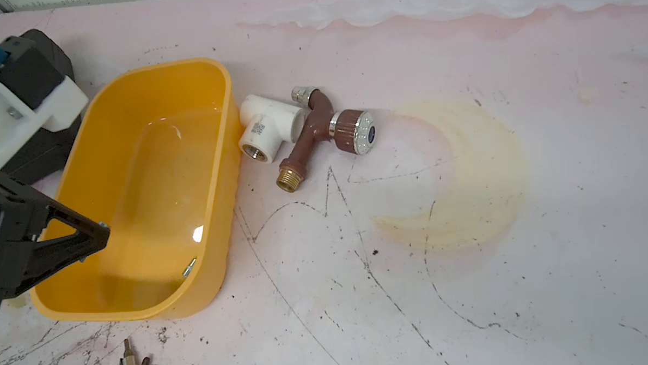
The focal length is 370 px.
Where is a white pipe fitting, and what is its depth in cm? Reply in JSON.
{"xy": [274, 120], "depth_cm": 36.2}
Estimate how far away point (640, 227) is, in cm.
27.7
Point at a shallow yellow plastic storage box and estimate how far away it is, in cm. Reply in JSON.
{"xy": [151, 174], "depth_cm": 40.9}
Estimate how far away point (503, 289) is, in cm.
28.1
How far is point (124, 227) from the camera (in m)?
0.387
